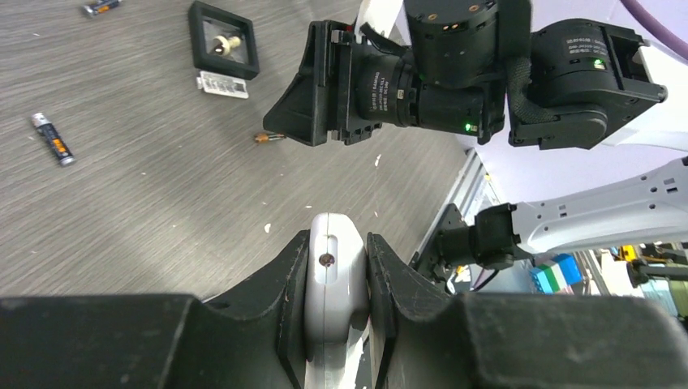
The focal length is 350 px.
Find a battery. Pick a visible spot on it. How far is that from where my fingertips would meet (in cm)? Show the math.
Where the fingertips would meet: at (336, 238), depth: about 14.9 cm
Battery: at (44, 126), depth: about 26.2 cm
Ahead = object depth - fingertip depth = 26.2 - 14.9 = 11.3 cm
Right of the fingertips: about -22.3 cm
Down from the fingertips: about -7.1 cm
Total distance = sqrt(ahead^2 + right^2 + down^2) = sqrt(11.3^2 + (-22.3)^2 + (-7.1)^2) = 26.0 cm
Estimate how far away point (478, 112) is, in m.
0.25
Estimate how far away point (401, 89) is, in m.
0.27
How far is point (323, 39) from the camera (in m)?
0.27
